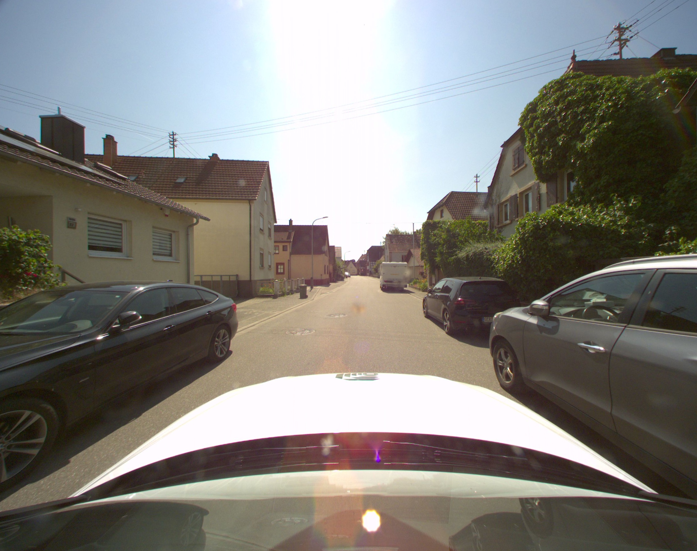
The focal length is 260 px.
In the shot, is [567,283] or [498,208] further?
[498,208]

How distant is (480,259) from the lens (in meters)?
9.87

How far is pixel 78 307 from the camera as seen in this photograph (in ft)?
12.2

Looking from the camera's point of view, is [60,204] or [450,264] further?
[450,264]

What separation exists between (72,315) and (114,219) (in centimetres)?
682

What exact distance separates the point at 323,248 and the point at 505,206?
2683 cm

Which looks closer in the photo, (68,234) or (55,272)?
(55,272)

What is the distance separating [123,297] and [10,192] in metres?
7.03

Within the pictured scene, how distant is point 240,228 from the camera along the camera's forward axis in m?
17.6

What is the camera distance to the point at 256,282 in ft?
58.3

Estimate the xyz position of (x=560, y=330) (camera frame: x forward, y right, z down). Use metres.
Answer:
(2.45, 1.95, 0.52)

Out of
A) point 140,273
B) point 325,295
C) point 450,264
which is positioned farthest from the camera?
point 325,295

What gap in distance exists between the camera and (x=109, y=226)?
875 cm

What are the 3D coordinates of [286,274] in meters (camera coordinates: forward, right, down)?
(37.01, -9.54, 0.10)

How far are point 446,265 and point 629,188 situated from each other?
760 cm

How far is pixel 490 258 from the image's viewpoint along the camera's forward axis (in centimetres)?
916

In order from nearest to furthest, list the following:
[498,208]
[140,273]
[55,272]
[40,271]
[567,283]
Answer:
[567,283]
[40,271]
[55,272]
[140,273]
[498,208]

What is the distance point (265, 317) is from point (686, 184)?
39.5 ft

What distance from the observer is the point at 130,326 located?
9.74 feet

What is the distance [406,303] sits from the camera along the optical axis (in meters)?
13.7

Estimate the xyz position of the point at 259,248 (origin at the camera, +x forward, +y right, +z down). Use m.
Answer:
(19.26, -6.92, -1.86)

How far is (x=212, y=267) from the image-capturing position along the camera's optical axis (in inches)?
685

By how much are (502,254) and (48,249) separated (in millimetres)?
11062
